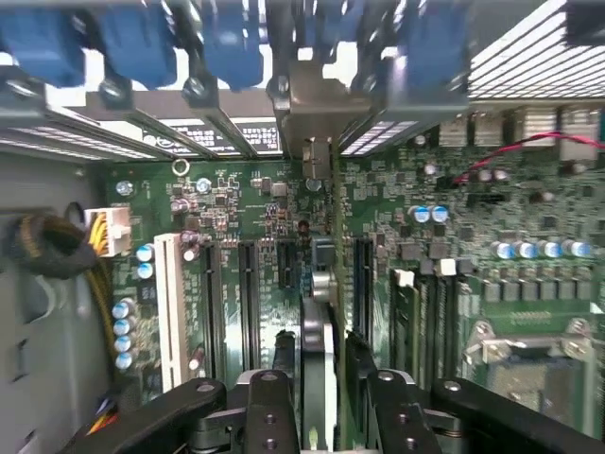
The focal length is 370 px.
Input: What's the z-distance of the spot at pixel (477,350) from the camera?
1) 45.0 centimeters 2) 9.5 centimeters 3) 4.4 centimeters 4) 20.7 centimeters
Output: 4) 20.7 centimeters
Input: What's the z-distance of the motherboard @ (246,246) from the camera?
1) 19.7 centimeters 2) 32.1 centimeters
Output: 1) 19.7 centimeters
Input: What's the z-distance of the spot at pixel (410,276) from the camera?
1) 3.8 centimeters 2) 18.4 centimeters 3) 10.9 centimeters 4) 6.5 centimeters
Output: 2) 18.4 centimeters
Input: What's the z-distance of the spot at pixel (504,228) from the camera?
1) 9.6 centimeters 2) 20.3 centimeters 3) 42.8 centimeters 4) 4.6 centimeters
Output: 2) 20.3 centimeters
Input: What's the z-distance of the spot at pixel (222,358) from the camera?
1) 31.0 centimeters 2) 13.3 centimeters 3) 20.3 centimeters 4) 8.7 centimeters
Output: 3) 20.3 centimeters
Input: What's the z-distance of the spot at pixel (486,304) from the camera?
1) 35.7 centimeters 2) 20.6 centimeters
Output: 2) 20.6 centimeters
